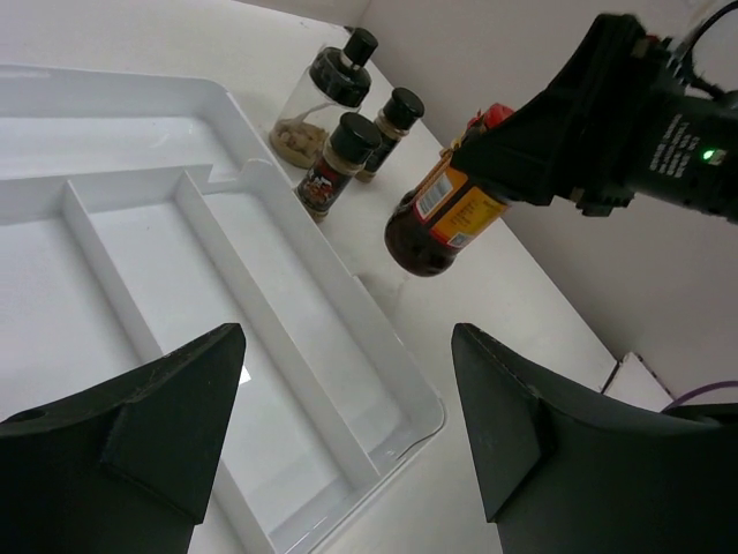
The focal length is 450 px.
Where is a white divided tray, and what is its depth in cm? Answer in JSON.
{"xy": [155, 225], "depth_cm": 33.2}
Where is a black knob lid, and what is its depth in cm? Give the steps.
Pixel: (362, 43)
Edges: (351, 59), (369, 32)
Apparent size = √((369 - 351)² + (59 - 32)²) = 32 px
Real size ≈ 2.8 cm
Depth = focal length · real size / apparent size = 450 · 2.8 / 32 = 39.4 cm
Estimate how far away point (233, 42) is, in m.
0.545
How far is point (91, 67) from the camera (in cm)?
39.3
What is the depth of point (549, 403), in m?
0.080
